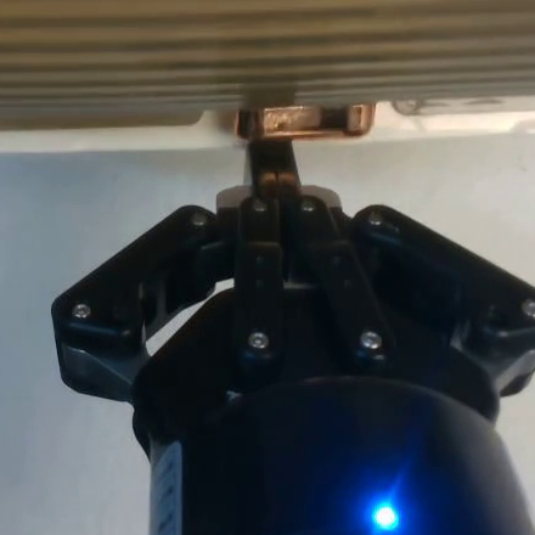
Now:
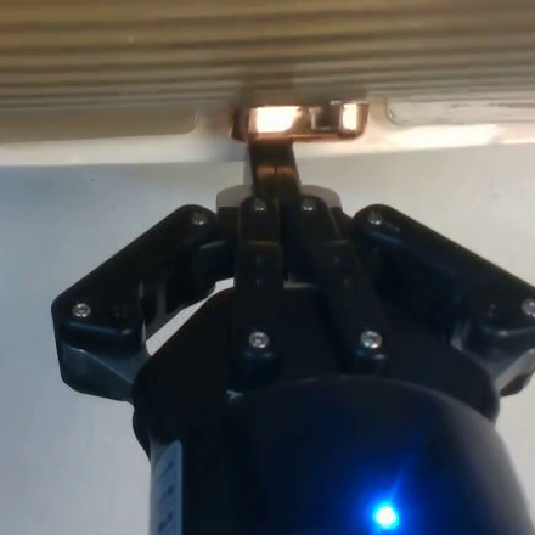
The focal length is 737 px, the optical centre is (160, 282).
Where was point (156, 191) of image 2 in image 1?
[163, 177]
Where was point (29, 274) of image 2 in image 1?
[29, 266]
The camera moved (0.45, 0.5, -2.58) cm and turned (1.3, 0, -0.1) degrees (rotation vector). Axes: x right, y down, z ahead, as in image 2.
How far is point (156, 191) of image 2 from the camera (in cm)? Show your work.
Match in image 1: (163, 177)
Lens distortion: small
With the camera's turn undone = (163, 177) rotated by (-1.3, 0, 0.1) degrees = (163, 194)
Disparity in x = 163 - 156 = 7 px, too small to triangulate
Depth ~ 42.6 cm
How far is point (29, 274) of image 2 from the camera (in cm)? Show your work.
Match in image 1: (29, 266)
Lens distortion: small
With the camera's turn undone = (29, 266) rotated by (-1.3, 0, 0.1) degrees = (29, 282)
Disparity in y = 282 - 274 = 8 px, too small to triangulate
Depth ~ 44.6 cm
